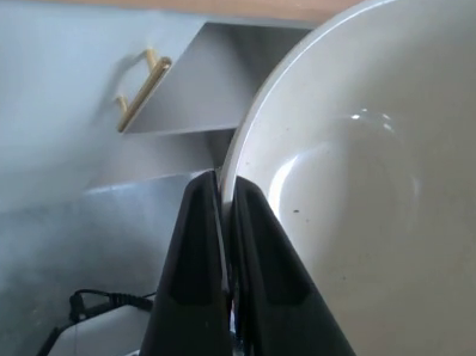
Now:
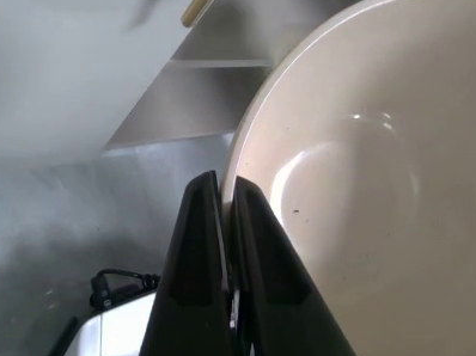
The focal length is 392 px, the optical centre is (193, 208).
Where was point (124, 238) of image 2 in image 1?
[102, 263]
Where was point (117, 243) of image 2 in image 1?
[96, 268]
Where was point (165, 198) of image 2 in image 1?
[138, 229]
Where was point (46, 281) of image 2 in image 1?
[35, 300]
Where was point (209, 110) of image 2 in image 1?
[172, 157]
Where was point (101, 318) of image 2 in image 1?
[75, 328]
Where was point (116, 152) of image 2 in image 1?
[96, 190]
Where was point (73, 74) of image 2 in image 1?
[48, 157]
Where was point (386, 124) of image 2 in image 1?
moved
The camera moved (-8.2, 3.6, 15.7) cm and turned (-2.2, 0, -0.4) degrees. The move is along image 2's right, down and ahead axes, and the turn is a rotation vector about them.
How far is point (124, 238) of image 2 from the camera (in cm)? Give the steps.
Match in image 1: (102, 263)
Lens distortion: small
With the camera's turn undone = (102, 263) rotated by (2.2, 0, 0.4) degrees = (102, 247)
Parallax in x = 102 - 124 = -22 px
Pixels from centre = 102 - 193 = -91 px
Depth = (focal length × move right - pixels from centre × move ahead) / parallax = (392 × (-8.2) - (-91) × 15.7) / (-22) = (-3214.4 - (-1428.7)) / (-22) = -1785.7 / (-22) = 81.2 cm
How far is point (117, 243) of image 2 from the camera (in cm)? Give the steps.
Match in image 1: (96, 268)
Lens distortion: small
With the camera's turn undone = (96, 268) rotated by (2.2, 0, 0.4) degrees = (96, 252)
Parallax in x = 96 - 117 = -21 px
Pixels from centre = 96 - 193 = -97 px
Depth = (focal length × move right - pixels from centre × move ahead) / parallax = (392 × (-8.2) - (-97) × 15.7) / (-21) = (-3214.4 - (-1522.9)) / (-21) = -1691.5 / (-21) = 80.5 cm
